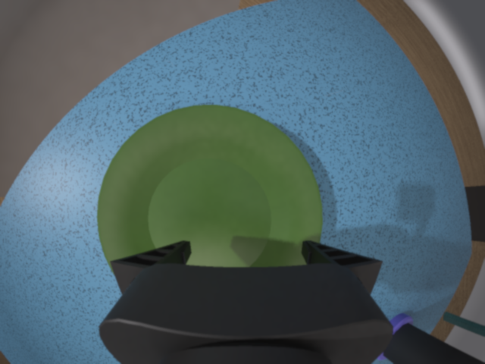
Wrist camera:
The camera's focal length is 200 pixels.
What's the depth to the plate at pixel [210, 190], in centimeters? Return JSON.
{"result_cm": 16.4}
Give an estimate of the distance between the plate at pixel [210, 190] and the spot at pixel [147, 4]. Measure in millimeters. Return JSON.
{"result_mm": 532}
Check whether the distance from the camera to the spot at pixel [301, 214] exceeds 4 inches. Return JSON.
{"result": true}
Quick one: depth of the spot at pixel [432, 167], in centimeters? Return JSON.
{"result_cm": 22.7}
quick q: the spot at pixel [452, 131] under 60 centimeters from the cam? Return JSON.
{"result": false}
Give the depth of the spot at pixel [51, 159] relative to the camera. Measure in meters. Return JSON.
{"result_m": 0.141}
